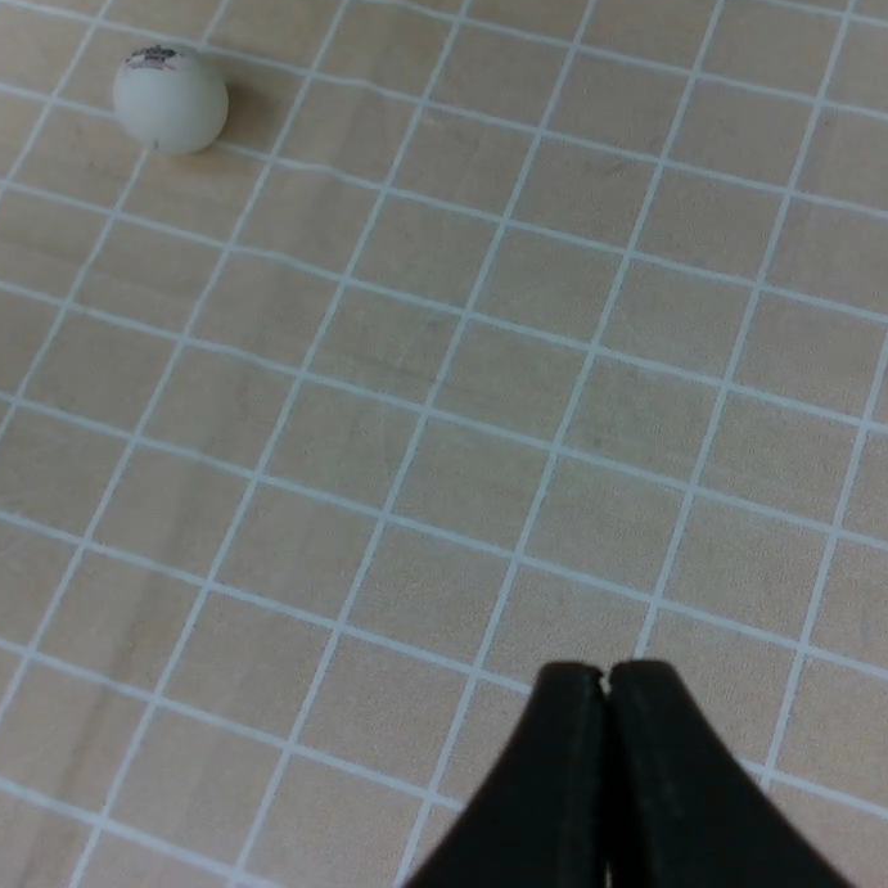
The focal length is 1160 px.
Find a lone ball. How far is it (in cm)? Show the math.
Location: (171, 100)
Edges: (141, 142), (200, 55)
Size in pixels = √((200 − 141)² + (142 − 55)²) = 105 px
Physical size ≈ 3.8 cm
Distance from the camera = focal length × physical size / size in pixels = 1160 × 3.8 / 105 = 42.0 cm
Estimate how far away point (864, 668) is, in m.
0.36
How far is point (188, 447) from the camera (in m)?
0.41
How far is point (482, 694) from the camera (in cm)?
37.2
